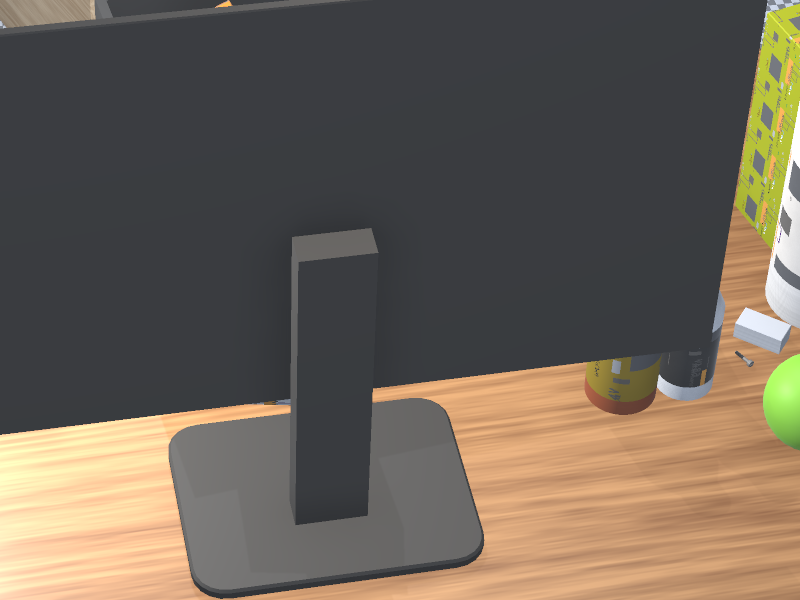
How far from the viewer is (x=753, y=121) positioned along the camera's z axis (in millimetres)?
2175

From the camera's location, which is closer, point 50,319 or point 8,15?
point 50,319

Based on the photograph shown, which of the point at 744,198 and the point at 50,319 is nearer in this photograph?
the point at 50,319

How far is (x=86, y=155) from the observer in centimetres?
170.4

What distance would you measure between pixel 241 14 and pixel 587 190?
30.2 centimetres

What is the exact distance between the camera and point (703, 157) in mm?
1818

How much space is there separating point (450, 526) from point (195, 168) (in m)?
0.39

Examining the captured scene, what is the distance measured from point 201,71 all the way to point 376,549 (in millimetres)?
441

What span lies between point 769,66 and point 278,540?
0.56 m

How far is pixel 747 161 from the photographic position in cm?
220.4

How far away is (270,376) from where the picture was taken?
1882 millimetres

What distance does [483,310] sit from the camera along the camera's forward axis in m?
1.88

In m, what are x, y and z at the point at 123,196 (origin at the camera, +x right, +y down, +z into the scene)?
(-0.182, -0.068, 1.735)

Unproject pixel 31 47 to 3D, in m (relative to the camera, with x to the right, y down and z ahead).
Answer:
(-0.229, -0.157, 1.634)

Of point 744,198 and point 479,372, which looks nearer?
point 479,372

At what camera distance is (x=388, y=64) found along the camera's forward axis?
1.70 metres

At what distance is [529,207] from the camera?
5.963 ft
